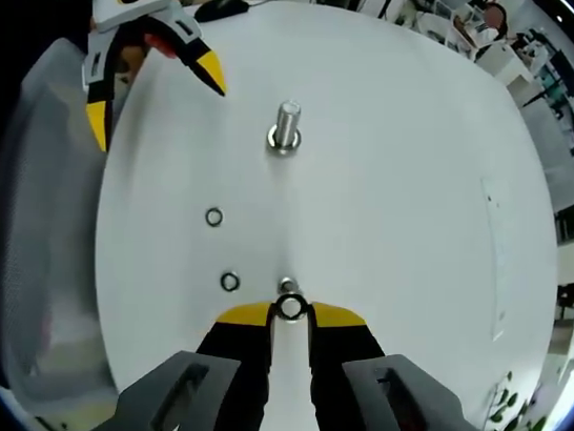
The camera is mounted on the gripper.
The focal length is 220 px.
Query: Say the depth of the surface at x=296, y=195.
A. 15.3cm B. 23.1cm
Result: B
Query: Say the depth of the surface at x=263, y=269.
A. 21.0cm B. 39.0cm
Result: A
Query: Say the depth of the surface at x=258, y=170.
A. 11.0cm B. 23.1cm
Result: B
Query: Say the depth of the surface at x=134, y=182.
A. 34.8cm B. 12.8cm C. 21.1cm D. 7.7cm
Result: C
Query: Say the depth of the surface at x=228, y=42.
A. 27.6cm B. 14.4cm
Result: A
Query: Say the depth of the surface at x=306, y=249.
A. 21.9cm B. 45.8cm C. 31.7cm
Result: A
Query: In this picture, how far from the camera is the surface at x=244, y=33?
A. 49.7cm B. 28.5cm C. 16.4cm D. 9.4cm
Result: B
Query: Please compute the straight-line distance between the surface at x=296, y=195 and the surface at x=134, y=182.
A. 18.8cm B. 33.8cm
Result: A
